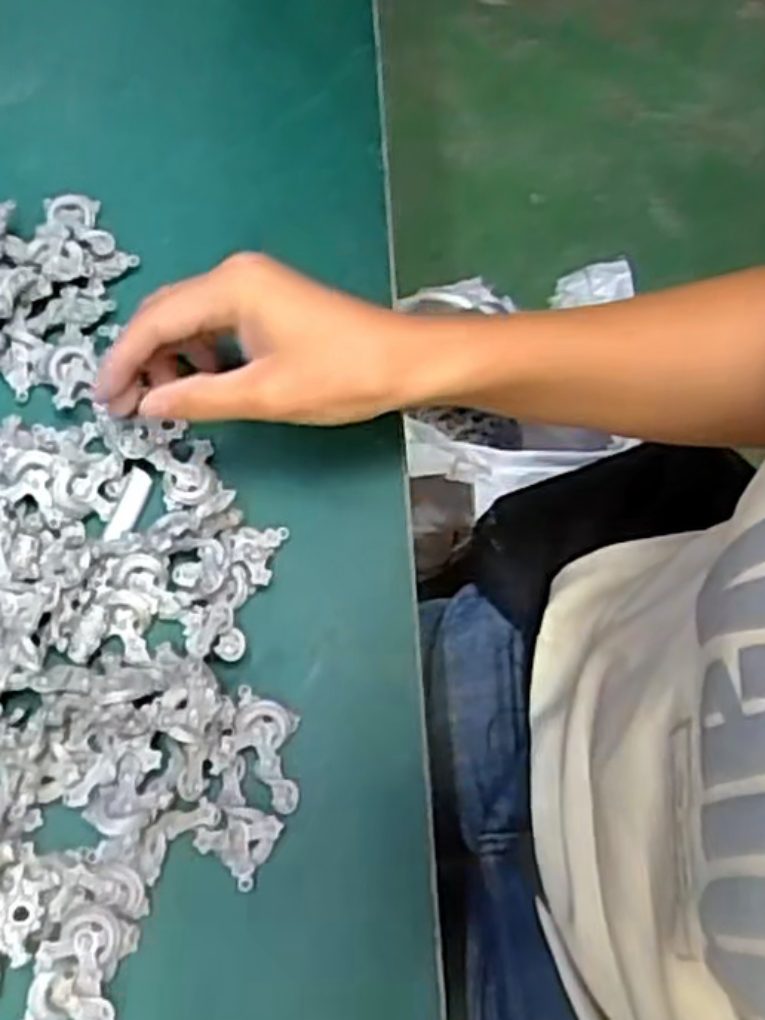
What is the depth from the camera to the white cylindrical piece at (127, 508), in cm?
42.5
